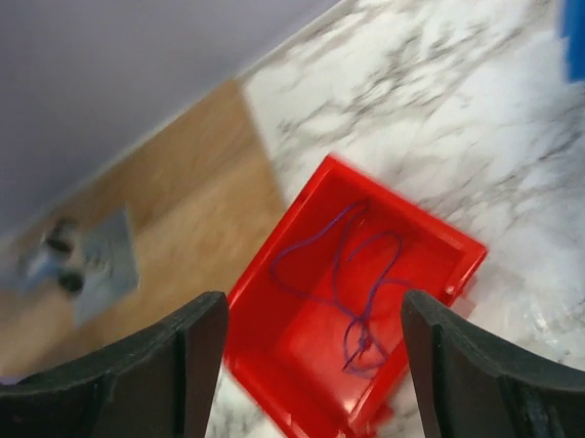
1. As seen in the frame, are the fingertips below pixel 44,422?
no
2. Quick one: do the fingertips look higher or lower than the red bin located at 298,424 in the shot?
higher
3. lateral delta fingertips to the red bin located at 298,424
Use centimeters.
left 1.5 centimeters
